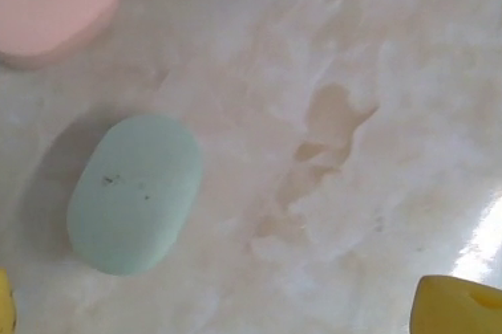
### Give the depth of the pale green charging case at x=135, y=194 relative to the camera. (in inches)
7.2 in

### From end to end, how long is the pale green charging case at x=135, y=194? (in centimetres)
5.8 cm

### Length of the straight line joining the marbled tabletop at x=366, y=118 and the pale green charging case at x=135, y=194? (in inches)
4.3 in

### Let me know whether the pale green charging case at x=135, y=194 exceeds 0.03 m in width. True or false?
true

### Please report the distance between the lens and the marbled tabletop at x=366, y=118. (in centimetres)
23.2 cm

